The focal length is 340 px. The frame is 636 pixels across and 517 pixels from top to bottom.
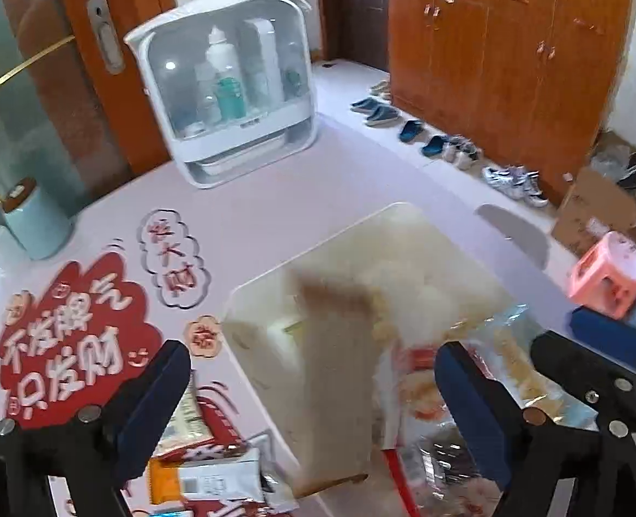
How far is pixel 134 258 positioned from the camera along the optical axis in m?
0.444

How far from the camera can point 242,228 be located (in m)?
0.463

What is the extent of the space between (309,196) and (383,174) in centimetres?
12.6

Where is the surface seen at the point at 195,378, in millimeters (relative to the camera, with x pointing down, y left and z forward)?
(131, 131, 330)

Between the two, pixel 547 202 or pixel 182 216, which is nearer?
pixel 182 216

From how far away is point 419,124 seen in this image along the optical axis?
1.819 m

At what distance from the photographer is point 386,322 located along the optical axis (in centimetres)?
34.9

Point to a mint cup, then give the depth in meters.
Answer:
(31, 218), 0.403 meters

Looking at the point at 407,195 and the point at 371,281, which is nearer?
the point at 371,281

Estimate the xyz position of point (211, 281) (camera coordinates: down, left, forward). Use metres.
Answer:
(0.029, 0.135, 0.410)

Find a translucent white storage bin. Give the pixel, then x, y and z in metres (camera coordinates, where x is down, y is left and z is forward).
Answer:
[256,337], at (0.083, 0.064, 0.342)

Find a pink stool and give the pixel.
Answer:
[609,266]

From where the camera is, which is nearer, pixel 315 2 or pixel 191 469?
pixel 191 469

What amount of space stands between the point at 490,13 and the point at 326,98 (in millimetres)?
1337

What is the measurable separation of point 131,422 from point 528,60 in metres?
1.720

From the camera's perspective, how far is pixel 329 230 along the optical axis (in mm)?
447

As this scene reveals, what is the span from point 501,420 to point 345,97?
2447mm

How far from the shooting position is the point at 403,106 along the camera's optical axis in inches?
77.48

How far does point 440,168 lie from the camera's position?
63.53 inches

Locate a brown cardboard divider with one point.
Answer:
(337, 375)

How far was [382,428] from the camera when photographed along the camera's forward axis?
243 millimetres
